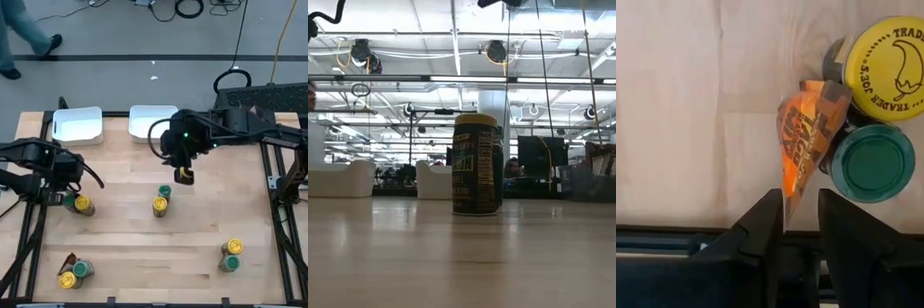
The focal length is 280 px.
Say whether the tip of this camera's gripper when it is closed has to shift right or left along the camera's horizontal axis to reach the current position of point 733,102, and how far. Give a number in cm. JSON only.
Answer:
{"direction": "left", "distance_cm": 4.3}

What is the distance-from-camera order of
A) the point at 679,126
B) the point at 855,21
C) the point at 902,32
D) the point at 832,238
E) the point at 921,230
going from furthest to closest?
the point at 921,230
the point at 679,126
the point at 855,21
the point at 902,32
the point at 832,238

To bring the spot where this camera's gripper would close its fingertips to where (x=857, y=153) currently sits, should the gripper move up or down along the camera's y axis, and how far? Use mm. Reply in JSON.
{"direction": "up", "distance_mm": 20}

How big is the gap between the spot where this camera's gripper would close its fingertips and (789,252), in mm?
150

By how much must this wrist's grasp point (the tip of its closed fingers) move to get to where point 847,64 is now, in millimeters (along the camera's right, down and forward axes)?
(25, -63, 23)

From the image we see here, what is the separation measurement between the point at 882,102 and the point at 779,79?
0.388 ft

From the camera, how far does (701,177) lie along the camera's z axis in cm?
26.2

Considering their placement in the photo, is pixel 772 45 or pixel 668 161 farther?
pixel 668 161

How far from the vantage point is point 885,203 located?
26.4cm

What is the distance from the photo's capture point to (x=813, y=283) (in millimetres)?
238

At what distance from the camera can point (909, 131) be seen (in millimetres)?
243

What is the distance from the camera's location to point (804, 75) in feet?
0.760

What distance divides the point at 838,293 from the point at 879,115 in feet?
0.281

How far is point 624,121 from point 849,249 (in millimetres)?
237

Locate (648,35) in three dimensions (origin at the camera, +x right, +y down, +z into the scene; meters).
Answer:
(-0.099, -0.096, 0.226)

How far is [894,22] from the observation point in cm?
12.3

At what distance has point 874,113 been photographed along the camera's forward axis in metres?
0.134

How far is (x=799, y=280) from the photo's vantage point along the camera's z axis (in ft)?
0.716

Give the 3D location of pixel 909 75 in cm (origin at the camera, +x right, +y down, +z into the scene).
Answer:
(6.4, -3.6, 12.6)

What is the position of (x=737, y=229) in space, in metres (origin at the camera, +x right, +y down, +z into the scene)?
(-0.008, 0.019, 0.071)

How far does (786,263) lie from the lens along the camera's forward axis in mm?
229

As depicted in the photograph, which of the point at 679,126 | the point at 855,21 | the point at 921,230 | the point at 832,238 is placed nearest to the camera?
the point at 832,238

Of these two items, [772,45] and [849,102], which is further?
[772,45]

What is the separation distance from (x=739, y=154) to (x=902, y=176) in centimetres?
14.9

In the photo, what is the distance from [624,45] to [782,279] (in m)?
0.229

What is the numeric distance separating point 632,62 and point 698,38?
6.0cm
